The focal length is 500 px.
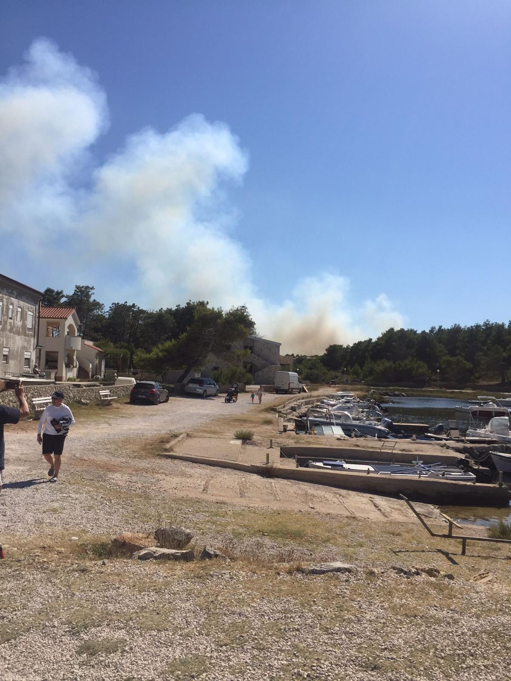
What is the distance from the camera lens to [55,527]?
7.07m

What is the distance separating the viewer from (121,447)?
1534cm

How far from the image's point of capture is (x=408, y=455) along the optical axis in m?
20.5

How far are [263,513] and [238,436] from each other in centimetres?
1003

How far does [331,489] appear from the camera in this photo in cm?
1362

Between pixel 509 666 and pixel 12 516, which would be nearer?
pixel 509 666

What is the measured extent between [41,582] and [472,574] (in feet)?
17.1

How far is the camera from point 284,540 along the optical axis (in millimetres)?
7797

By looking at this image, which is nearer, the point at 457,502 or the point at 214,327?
the point at 457,502

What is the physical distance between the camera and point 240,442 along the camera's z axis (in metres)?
18.8

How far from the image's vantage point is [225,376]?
5606 centimetres

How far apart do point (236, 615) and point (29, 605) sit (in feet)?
5.93

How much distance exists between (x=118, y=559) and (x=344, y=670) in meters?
3.08

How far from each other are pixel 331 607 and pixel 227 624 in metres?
1.08

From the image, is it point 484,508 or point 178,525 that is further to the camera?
point 484,508

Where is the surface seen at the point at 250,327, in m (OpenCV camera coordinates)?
(-0.50, -1.32, 51.25)

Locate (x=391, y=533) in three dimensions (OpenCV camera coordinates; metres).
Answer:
(2.46, 3.48, 9.12)

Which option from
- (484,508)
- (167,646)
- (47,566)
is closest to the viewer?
(167,646)

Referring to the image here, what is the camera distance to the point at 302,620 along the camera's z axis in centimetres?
443

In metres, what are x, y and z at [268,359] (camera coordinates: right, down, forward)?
(1.84, 2.68, 71.44)

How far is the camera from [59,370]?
45.4 metres

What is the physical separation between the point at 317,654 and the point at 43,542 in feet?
13.1

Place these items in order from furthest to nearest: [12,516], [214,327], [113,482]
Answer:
[214,327] > [113,482] > [12,516]
